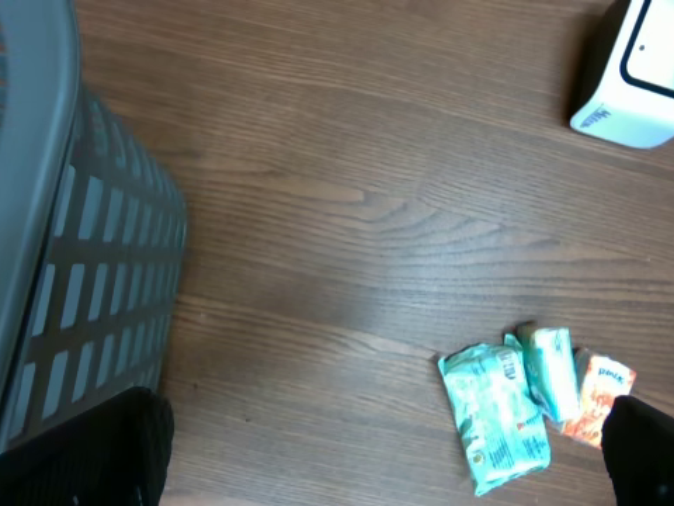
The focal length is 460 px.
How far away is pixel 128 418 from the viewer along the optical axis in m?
0.09

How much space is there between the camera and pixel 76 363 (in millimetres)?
206

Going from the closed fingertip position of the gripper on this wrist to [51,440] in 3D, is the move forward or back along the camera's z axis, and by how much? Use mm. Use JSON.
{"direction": "back", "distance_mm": 21}

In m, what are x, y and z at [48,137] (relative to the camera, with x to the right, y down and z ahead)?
(-0.078, -0.031, 0.131)

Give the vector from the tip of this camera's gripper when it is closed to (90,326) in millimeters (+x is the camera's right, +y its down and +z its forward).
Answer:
(-118, -1, 120)

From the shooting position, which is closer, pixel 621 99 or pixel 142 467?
pixel 142 467

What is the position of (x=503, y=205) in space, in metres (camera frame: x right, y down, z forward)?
(0.154, -0.043, 0.407)

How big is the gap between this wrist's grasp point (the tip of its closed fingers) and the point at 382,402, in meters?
0.32

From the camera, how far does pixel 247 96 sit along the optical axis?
41.1 cm

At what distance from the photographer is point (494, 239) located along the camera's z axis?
1.333 feet

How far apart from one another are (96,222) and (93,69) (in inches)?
10.82

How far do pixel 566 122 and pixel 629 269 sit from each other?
15.1cm

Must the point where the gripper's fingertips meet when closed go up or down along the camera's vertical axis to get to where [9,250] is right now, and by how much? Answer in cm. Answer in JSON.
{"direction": "up", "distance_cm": 3.5}

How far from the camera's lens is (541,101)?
1.349 feet

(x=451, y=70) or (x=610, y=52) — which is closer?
(x=610, y=52)

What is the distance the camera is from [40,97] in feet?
0.43

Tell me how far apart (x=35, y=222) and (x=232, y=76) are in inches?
12.38

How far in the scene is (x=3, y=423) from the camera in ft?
0.48

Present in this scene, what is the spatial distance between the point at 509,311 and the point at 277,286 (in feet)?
0.69

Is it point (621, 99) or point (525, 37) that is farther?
point (525, 37)

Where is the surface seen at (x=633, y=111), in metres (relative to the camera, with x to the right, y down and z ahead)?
(0.245, -0.117, 0.351)

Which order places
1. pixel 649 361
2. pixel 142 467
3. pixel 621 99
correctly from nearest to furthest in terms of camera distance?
pixel 142 467 → pixel 621 99 → pixel 649 361

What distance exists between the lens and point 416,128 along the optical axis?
1.346 ft

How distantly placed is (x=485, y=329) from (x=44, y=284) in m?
0.34

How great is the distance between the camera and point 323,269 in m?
0.41

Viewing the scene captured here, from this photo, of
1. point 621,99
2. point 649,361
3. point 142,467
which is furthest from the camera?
point 649,361

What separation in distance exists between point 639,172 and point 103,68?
49.7 cm
